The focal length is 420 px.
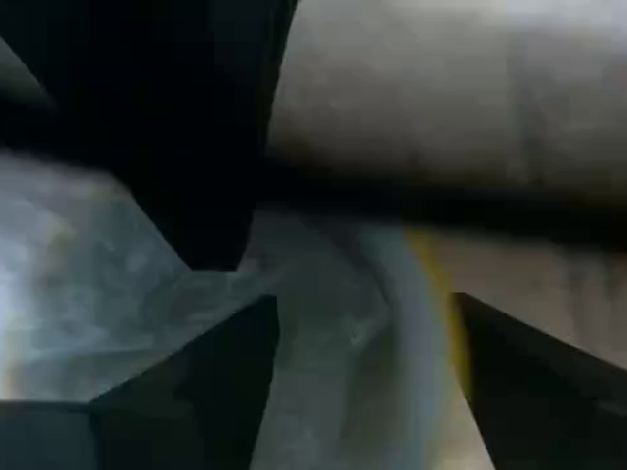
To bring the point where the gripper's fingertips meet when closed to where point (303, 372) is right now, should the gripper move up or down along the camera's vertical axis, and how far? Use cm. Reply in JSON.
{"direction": "down", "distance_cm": 3.6}

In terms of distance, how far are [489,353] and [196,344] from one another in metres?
0.056

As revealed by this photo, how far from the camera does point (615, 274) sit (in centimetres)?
17.7

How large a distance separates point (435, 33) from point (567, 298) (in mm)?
132

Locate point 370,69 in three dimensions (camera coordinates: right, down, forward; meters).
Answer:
(0.026, -0.076, 0.193)

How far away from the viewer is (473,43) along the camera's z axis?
193 millimetres

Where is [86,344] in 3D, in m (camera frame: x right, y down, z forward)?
(-0.098, 0.047, 0.183)

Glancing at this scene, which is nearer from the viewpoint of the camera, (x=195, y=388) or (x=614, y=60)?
(x=195, y=388)

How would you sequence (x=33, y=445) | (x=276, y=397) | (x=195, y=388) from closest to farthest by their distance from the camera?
(x=33, y=445)
(x=195, y=388)
(x=276, y=397)

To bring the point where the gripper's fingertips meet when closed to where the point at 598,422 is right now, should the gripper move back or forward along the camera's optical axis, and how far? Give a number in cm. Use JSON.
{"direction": "back", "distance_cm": 5.4}

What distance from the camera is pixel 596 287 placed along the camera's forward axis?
177 mm

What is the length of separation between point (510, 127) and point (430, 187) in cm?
4.5

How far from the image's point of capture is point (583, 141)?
0.185m

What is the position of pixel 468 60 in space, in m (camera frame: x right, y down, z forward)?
(0.071, -0.080, 0.192)

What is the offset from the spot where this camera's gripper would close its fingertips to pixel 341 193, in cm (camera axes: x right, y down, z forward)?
(0.0, -3.7, 7.9)

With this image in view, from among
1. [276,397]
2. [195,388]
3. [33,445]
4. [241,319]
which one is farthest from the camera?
[276,397]

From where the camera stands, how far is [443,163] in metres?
0.188

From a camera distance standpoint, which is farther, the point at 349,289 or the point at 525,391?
the point at 349,289

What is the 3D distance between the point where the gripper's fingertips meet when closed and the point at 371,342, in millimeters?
71

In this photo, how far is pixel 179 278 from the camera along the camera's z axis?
18.1 centimetres

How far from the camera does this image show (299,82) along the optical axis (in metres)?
0.194

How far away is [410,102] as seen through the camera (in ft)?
0.626

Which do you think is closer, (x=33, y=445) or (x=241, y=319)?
(x=33, y=445)

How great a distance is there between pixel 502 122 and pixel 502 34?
1.65 inches

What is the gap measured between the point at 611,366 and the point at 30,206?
0.739 feet

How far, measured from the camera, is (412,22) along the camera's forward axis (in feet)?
0.640

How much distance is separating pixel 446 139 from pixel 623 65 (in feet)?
0.290
